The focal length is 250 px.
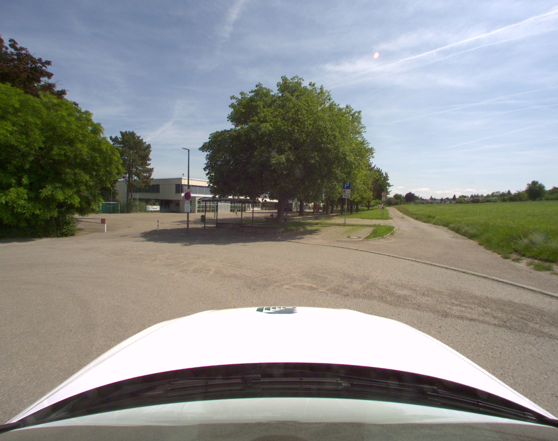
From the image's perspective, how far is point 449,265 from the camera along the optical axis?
686cm

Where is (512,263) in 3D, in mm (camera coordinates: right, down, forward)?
(6391, 1154, 6936)

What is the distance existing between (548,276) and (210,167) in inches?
705

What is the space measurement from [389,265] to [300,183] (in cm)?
1082

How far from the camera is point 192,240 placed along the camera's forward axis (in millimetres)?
14238

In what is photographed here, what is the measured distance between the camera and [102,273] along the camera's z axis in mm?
6560

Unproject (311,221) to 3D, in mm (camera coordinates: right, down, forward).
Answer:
(2878, 97, 22303)

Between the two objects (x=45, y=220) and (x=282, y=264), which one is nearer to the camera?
(x=282, y=264)

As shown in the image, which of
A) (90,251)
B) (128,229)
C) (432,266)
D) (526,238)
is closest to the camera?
(432,266)

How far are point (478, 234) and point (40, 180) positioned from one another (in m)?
25.0

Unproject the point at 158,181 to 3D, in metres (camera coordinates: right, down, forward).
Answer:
(-30.20, -9.70, 60.49)

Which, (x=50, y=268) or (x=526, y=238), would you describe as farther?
(x=526, y=238)

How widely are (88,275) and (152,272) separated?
1.66m

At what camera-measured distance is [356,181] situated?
115 ft

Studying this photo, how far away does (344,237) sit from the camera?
45.1 feet

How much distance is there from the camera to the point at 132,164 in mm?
45968

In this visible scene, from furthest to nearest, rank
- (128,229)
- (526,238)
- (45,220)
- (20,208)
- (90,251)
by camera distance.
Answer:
(128,229) > (45,220) > (20,208) > (90,251) > (526,238)

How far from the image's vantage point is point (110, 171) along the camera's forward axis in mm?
16853

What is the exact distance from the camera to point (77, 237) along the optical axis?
16.0 meters

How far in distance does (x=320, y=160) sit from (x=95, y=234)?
16.2 metres

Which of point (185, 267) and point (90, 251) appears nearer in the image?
point (185, 267)

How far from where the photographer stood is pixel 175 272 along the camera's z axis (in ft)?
21.8

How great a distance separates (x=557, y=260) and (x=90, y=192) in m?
25.4
